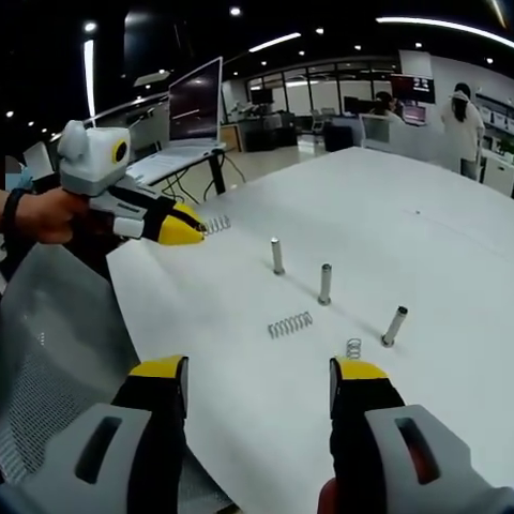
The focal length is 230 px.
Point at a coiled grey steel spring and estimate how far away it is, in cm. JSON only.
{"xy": [299, 321], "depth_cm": 26.3}
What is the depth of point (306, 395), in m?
0.190
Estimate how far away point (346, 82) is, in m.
4.068
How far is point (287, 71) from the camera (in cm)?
430.4
